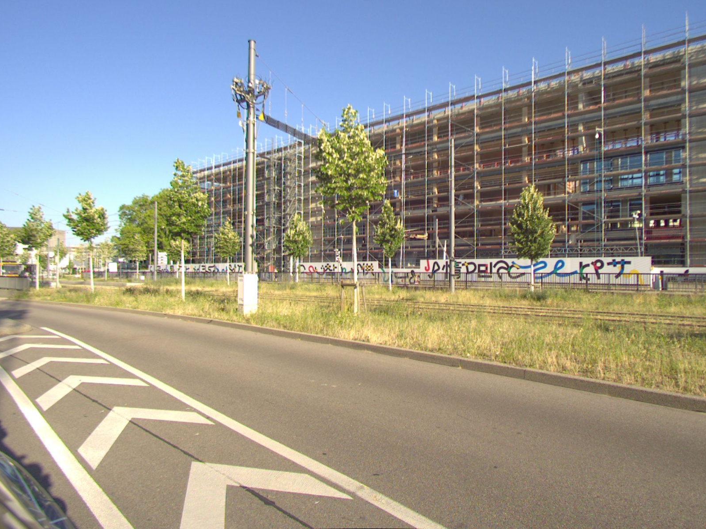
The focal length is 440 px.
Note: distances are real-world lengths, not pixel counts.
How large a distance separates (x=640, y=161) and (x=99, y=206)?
41463 millimetres

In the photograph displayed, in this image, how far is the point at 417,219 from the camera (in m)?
55.4

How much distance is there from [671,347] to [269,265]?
67644 mm

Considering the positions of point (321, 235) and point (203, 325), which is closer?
point (203, 325)

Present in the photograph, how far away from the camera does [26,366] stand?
23.5 feet

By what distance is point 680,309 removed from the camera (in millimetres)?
16464

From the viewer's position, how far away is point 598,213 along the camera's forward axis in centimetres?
3993

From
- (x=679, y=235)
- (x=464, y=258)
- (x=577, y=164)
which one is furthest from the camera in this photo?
(x=464, y=258)

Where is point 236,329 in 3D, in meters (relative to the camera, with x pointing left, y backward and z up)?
(2.91, -11.13, -1.59)

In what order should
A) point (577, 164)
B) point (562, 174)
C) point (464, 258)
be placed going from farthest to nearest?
point (464, 258) → point (562, 174) → point (577, 164)

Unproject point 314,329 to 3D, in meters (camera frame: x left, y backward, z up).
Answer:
(0.87, -10.08, -1.45)

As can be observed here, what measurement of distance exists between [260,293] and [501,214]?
4138 centimetres

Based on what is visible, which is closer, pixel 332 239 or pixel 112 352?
pixel 112 352

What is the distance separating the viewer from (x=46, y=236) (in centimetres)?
3229

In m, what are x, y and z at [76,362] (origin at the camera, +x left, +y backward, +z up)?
(4.51, -7.42, -1.56)

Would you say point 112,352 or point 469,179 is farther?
point 469,179

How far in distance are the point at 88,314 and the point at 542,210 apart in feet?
71.6

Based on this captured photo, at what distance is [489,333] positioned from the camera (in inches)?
387

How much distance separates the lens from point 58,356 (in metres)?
8.08

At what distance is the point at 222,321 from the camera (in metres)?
11.9

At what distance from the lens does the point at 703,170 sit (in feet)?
114

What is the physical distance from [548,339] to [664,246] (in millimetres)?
37014

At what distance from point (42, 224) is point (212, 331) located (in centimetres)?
2915
